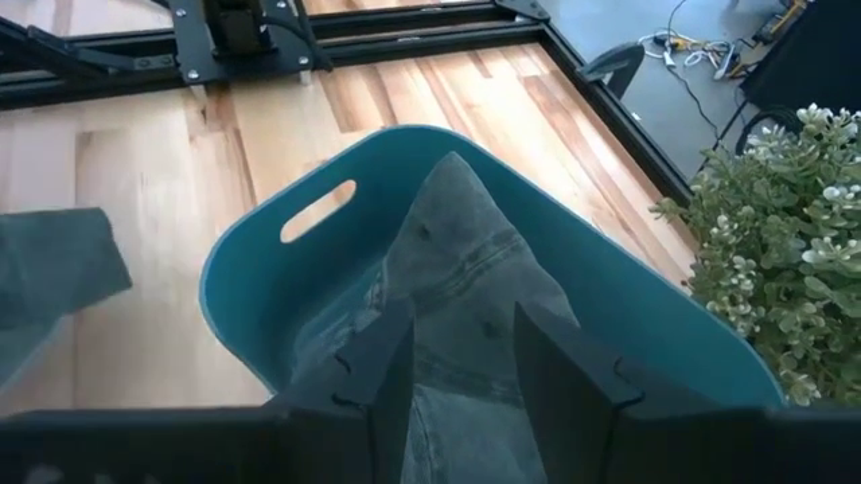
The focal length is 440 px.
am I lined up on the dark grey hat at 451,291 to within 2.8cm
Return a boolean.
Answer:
false
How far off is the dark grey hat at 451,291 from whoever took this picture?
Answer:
23.4cm
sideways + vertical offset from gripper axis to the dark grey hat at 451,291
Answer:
right: 0.1cm; down: 5.0cm
